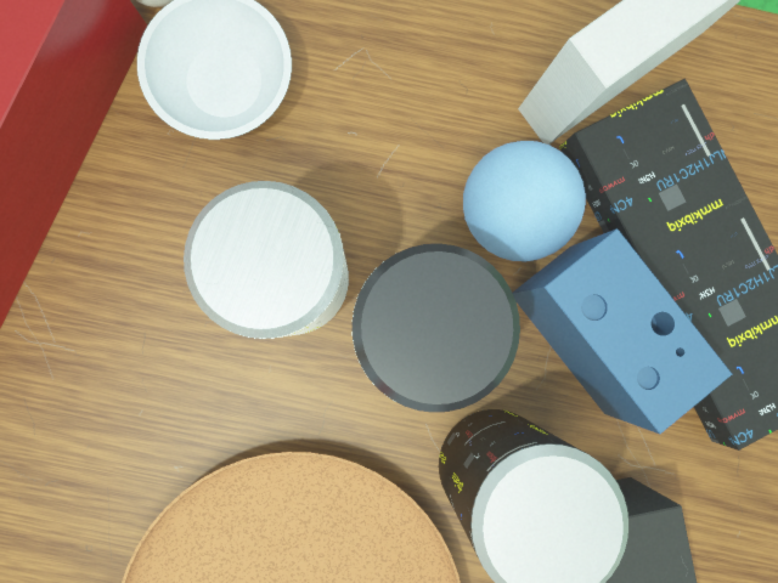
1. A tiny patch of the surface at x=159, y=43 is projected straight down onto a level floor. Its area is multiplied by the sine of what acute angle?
27 degrees.
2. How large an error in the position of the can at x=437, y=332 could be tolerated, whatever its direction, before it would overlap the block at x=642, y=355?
0.024 meters.
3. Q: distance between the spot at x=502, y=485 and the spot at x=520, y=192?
0.146 meters.
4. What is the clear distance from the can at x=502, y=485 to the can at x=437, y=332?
0.024 meters.
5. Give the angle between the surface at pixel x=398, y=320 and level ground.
0 degrees.
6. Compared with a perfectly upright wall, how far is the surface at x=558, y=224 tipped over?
51 degrees.
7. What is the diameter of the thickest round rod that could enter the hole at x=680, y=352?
0.005 meters.
